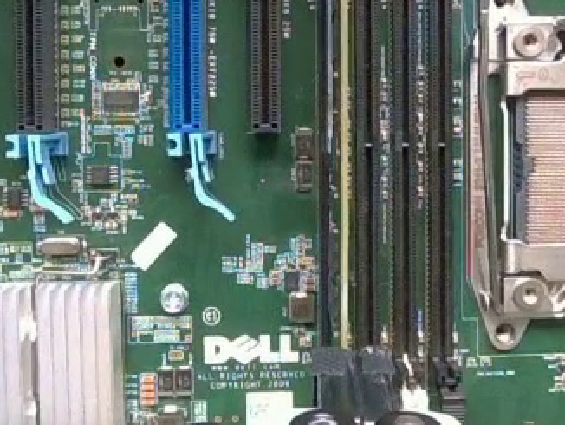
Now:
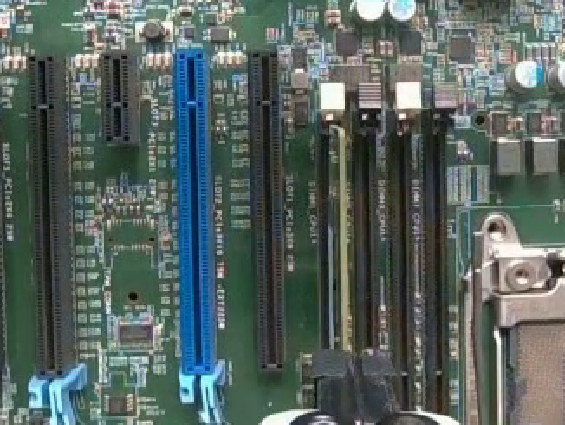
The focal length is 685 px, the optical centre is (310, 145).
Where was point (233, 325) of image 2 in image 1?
[224, 94]
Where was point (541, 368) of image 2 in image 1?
[550, 145]
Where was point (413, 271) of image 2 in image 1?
[415, 42]
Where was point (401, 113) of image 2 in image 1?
out of view
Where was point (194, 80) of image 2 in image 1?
out of view
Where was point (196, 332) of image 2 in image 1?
[185, 89]
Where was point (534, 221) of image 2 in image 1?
out of view
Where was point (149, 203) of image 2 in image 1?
out of view
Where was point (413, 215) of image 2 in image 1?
out of view
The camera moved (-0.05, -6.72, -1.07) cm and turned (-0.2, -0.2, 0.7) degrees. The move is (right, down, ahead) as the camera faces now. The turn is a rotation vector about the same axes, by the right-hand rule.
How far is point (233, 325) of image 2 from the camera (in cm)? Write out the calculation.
Same point in image 1: (224, 94)
Lens distortion: small
With the camera's turn undone = (224, 94) rotated by (0.2, 0.2, -0.7) degrees = (226, 93)
Shift in y = 93 - 325 = -232 px
Pixels from centre = 93 - 145 = -52 px
Depth = (focal length * move down - pixels from centre * move ahead) / shift = (685 * (-6.72) - (-52) * (-1.07)) / (-232) = (-4603.2 - 55.64) / (-232) = -4658.84 / (-232) = 20.1 cm
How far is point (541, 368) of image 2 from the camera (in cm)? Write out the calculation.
Same point in image 1: (550, 145)
Lens distortion: small
With the camera's turn undone = (550, 145) rotated by (0.2, 0.2, -0.7) degrees = (553, 140)
Shift in y = 140 - 368 = -228 px
Pixels from centre = 140 - 145 = -5 px
Depth = (focal length * move down - pixels from centre * move ahead) / shift = (685 * (-6.72) - (-5) * (-1.07)) / (-228) = (-4603.2 - 5.35) / (-228) = -4608.55 / (-228) = 20.2 cm
